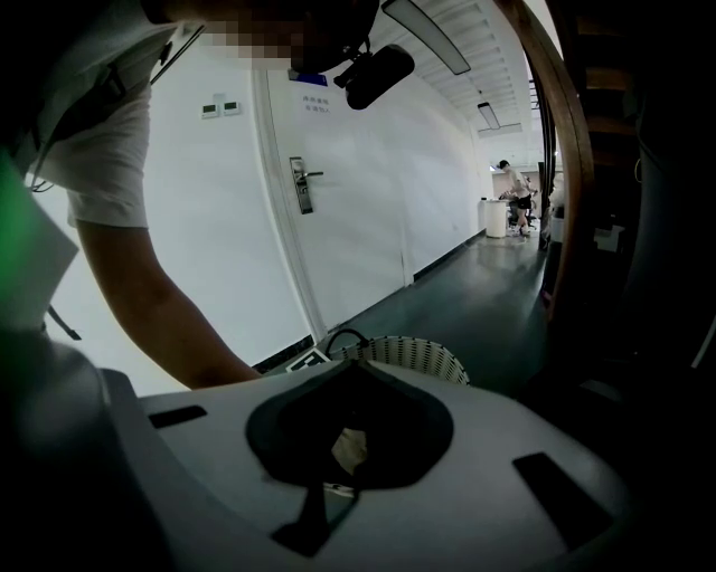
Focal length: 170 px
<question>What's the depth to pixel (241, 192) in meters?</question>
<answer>0.67</answer>
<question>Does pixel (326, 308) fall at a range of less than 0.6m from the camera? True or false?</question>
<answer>false</answer>
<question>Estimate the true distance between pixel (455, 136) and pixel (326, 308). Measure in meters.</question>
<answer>3.07</answer>
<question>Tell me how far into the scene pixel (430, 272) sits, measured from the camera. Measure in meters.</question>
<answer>1.80</answer>
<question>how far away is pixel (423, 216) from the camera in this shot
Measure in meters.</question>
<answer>1.57</answer>
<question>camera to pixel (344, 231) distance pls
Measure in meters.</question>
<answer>1.07</answer>
